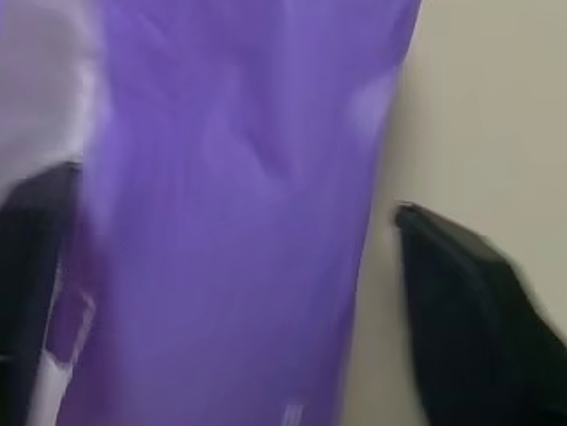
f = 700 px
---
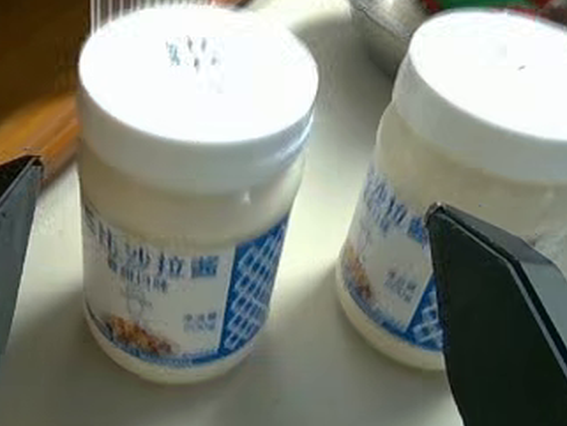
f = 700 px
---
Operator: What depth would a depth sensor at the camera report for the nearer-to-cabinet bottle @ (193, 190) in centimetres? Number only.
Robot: 15.2
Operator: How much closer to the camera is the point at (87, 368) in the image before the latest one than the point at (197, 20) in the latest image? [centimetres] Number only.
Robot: 6.5
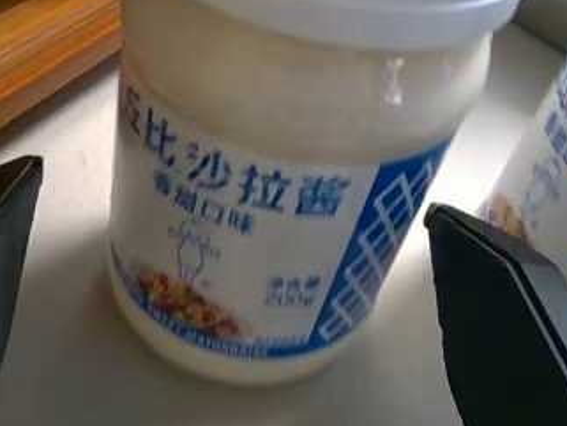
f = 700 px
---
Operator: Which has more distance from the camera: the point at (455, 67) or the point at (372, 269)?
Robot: point at (372, 269)
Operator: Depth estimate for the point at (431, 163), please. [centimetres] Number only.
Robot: 11.2
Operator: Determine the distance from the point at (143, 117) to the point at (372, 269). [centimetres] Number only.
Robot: 4.7
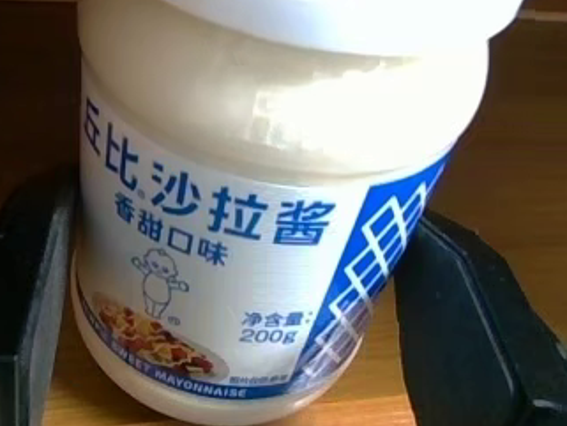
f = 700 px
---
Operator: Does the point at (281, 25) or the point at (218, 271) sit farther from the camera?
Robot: point at (218, 271)
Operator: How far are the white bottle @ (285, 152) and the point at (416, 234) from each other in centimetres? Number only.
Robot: 3.7
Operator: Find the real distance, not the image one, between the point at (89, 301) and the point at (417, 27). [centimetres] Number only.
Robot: 6.5
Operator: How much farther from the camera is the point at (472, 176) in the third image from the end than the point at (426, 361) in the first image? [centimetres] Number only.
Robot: 7.2
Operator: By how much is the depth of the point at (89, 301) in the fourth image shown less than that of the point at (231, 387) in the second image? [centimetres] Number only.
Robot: 10.1
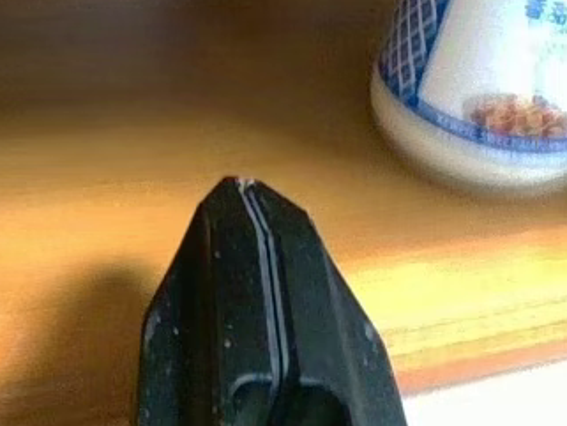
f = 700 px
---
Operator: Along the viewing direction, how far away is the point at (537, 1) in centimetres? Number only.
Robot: 14.1
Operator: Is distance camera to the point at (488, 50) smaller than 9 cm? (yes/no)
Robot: no
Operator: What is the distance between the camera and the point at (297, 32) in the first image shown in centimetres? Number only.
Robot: 10.6
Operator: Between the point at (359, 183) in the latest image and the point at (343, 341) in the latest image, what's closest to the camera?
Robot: point at (343, 341) in the latest image
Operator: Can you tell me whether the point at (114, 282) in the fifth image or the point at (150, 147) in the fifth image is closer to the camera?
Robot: point at (114, 282) in the fifth image
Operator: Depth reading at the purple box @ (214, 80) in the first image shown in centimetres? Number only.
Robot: 10.9
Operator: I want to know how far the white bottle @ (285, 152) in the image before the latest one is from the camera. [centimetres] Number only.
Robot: 7.3
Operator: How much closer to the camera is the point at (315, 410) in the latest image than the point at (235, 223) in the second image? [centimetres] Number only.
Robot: 9.0
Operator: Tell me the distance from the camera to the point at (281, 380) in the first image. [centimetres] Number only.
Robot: 11.0
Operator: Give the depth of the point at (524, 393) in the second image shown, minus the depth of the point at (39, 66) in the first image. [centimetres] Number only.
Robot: -2.1
